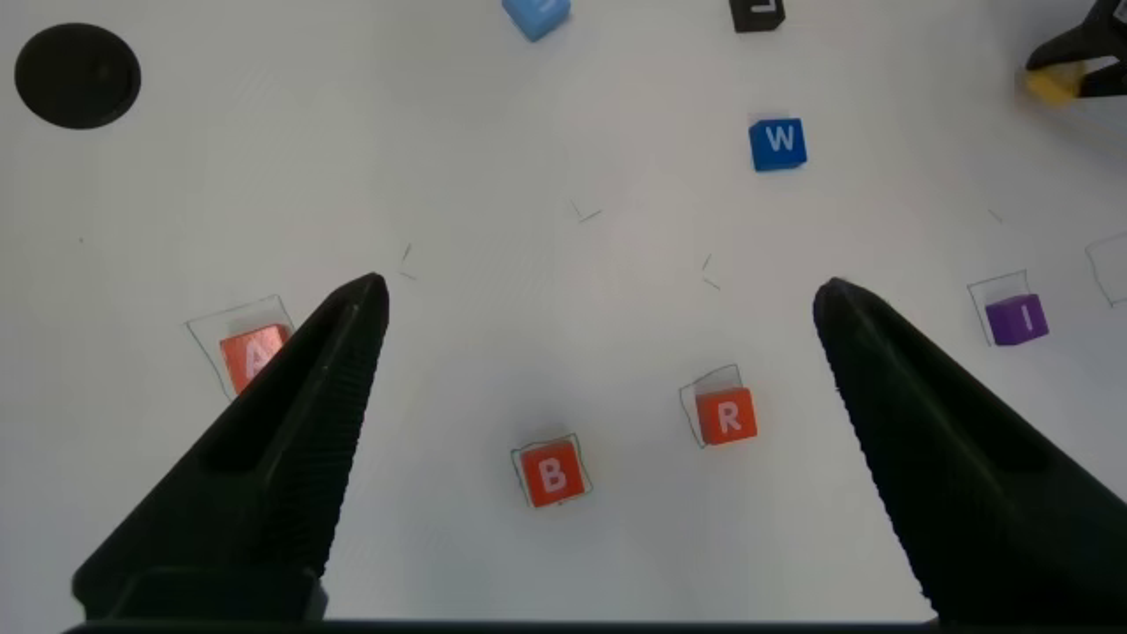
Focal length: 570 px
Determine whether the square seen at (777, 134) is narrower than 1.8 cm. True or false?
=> False
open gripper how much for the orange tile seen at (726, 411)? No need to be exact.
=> 3 cm
